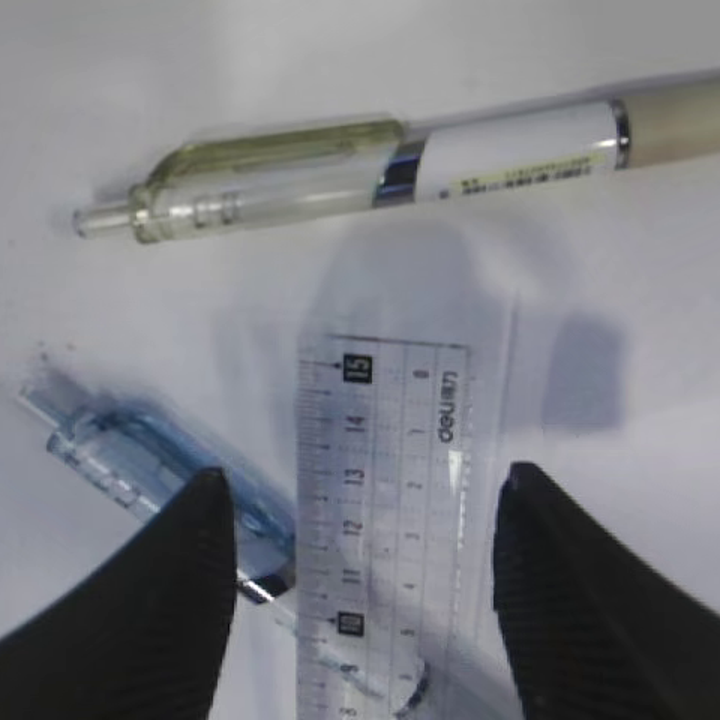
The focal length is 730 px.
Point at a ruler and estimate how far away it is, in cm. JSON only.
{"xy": [383, 404], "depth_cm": 12.6}
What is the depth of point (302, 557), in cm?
14.0
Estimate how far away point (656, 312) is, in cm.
13.3
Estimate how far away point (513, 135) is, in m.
0.12
